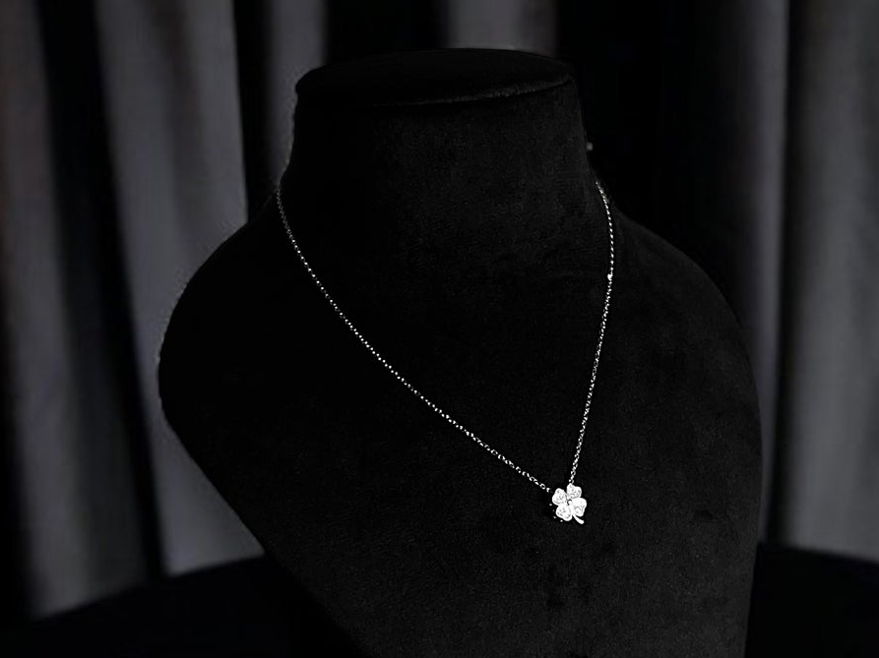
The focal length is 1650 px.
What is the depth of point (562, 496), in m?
0.620
